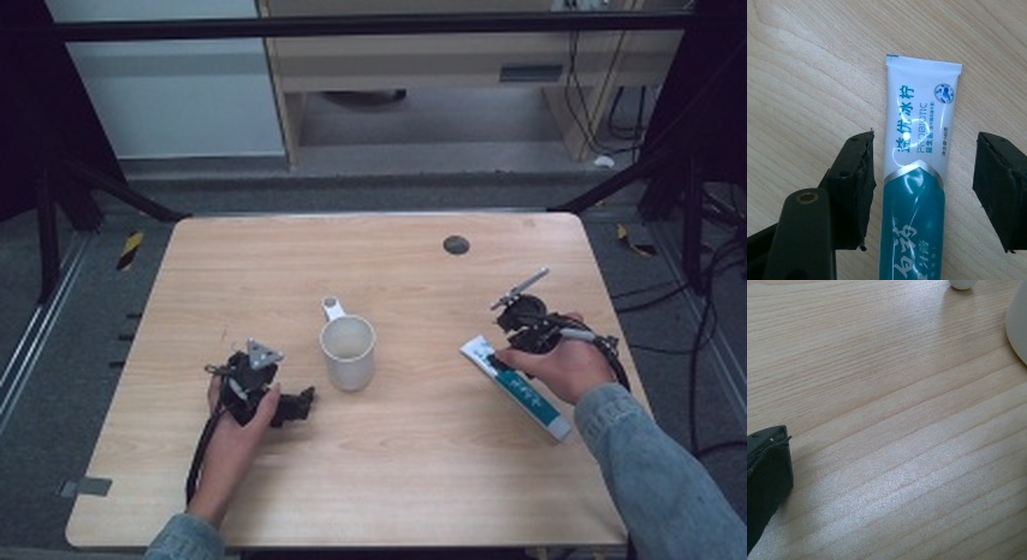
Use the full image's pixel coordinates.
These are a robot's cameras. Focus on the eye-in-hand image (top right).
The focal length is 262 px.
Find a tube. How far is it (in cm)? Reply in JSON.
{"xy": [919, 172], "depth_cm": 14.1}
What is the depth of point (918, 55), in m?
0.17
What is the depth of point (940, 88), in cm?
15.2
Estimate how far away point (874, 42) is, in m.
0.17
